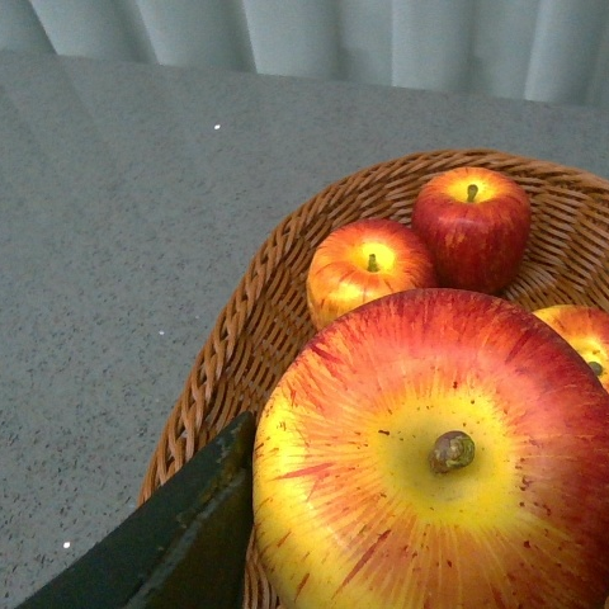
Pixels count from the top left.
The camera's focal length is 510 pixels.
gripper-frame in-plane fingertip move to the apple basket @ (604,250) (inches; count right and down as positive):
(4.9, 1.9)
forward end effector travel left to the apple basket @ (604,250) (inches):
7.8
